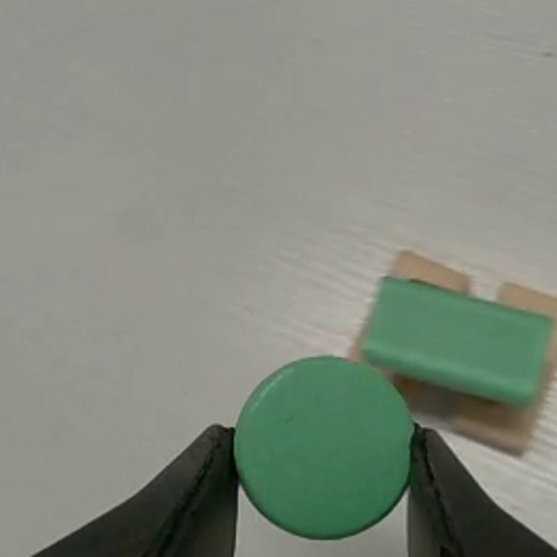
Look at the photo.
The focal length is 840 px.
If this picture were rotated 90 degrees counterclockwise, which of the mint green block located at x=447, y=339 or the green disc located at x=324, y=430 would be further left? the mint green block
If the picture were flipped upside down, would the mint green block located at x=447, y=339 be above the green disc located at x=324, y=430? no
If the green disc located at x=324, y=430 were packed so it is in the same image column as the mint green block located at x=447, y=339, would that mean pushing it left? no
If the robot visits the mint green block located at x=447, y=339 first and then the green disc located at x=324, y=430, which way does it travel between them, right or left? left
